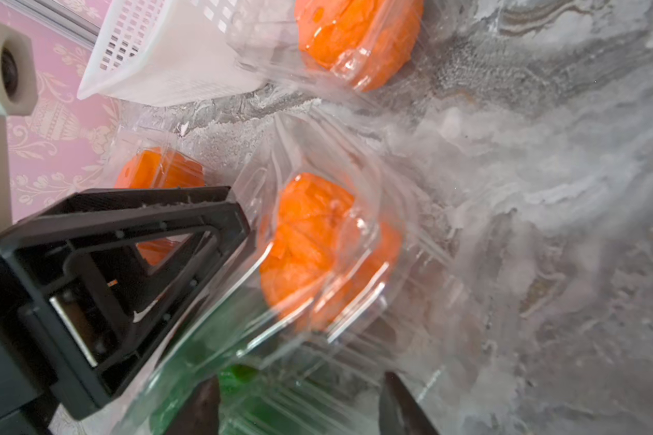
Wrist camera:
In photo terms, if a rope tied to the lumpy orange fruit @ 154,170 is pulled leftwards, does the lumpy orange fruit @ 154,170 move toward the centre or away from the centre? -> Away from the centre
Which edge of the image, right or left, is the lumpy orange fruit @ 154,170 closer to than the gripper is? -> Left
